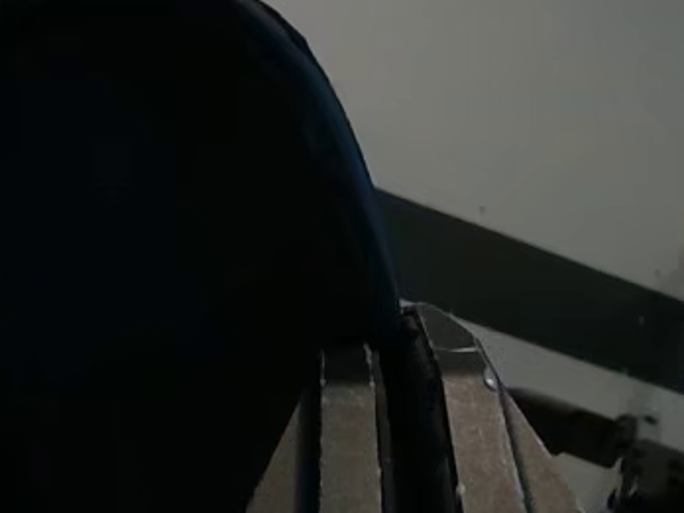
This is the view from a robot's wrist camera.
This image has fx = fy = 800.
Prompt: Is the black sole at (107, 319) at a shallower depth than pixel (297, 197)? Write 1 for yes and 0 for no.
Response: 0

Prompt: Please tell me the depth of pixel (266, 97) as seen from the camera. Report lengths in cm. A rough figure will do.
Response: 11

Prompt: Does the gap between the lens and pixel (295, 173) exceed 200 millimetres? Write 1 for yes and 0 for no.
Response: 0

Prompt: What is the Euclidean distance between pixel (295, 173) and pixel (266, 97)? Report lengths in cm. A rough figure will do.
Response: 1

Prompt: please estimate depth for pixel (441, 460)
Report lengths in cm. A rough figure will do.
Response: 8

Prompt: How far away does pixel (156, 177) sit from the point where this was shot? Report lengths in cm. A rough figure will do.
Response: 12

